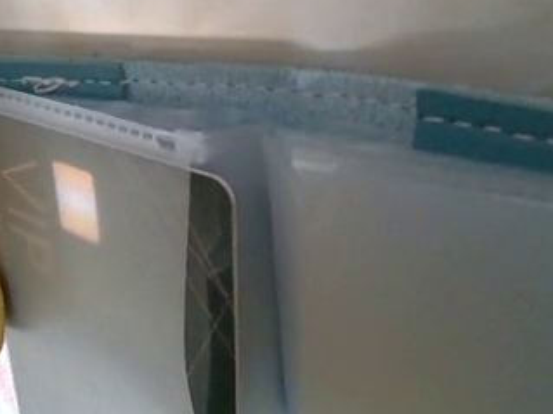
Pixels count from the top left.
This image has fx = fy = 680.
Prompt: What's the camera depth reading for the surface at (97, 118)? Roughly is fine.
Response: 9 centimetres

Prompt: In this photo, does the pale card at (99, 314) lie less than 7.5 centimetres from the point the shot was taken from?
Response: no

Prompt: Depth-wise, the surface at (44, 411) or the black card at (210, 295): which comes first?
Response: the black card at (210, 295)

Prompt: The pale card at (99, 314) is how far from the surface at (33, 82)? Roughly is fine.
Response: 4 centimetres

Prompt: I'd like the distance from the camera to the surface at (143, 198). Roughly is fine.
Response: 9 centimetres

